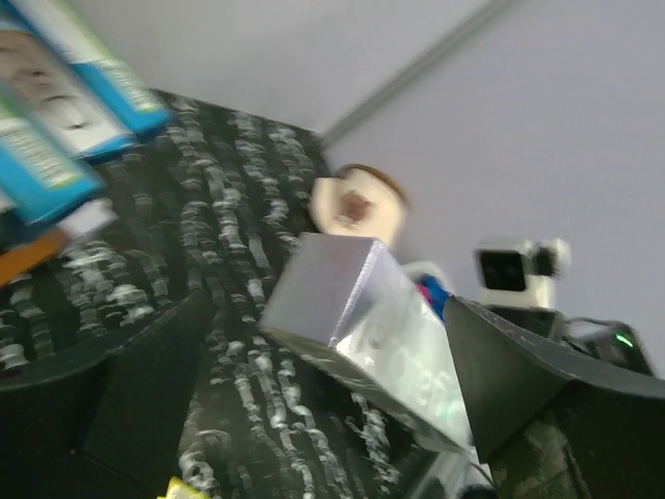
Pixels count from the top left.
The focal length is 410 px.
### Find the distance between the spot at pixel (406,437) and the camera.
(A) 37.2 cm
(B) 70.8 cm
(B)

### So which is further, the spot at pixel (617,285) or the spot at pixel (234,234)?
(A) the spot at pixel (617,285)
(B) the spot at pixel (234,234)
(A)

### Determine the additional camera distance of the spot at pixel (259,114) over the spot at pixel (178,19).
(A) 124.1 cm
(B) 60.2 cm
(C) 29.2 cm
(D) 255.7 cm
(C)

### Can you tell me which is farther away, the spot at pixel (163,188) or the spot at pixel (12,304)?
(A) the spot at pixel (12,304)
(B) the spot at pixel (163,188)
(B)

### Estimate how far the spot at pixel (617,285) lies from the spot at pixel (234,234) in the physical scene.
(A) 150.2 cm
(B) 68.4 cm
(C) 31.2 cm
(B)

